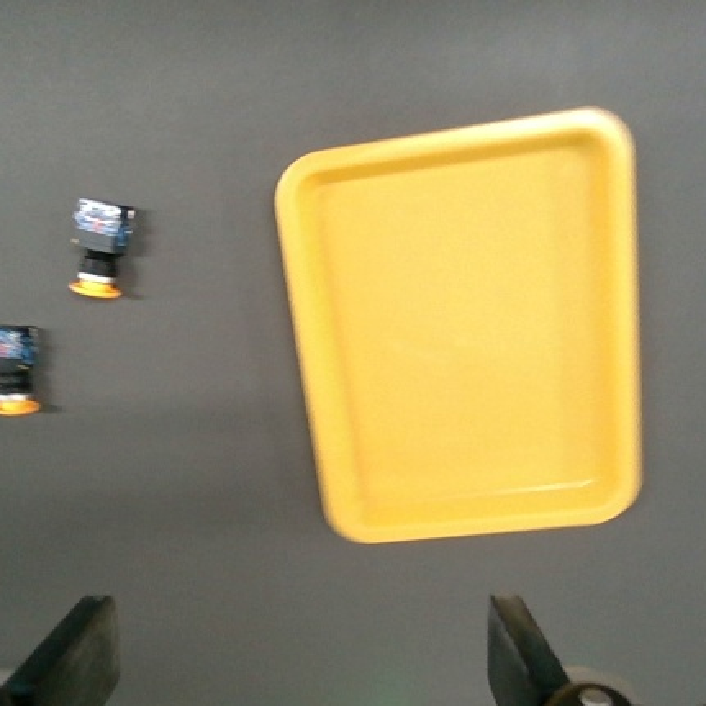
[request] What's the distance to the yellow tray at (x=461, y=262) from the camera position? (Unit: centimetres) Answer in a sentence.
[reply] The camera is separated from the yellow tray at (x=461, y=262) by 51.5 centimetres.
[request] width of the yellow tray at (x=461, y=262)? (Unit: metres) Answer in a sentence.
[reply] The yellow tray at (x=461, y=262) is roughly 0.268 metres across.
